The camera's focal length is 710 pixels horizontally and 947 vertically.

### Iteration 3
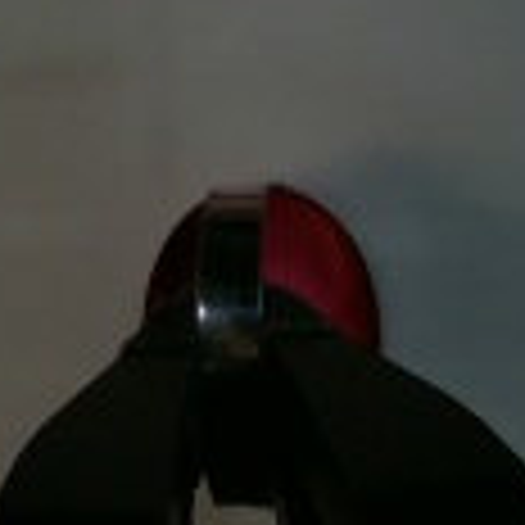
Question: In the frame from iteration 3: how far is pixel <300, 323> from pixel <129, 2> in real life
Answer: 12 cm.

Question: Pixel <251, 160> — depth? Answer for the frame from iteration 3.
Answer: 21 cm.


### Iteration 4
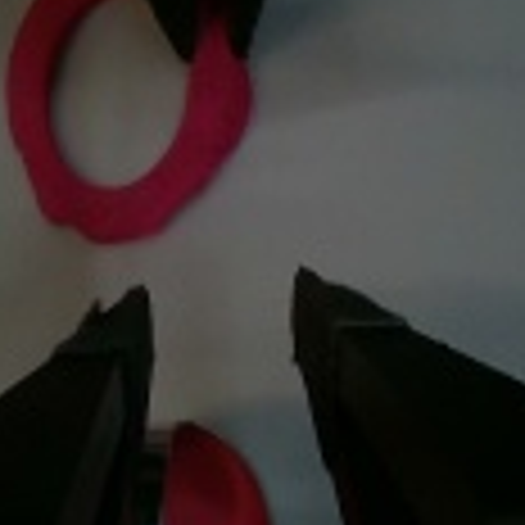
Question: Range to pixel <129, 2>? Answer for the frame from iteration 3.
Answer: 21 cm.

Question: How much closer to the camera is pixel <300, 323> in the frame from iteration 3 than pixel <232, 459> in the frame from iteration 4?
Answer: 9 cm.

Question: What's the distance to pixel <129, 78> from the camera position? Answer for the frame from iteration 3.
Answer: 21 cm.

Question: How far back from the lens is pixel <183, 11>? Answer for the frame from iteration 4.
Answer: 22 cm.

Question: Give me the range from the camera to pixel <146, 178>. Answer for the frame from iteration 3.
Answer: 21 cm.

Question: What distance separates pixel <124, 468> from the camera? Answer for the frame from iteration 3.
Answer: 8 cm.

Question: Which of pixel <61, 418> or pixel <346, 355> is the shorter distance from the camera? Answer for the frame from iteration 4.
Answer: Pixel <61, 418>.

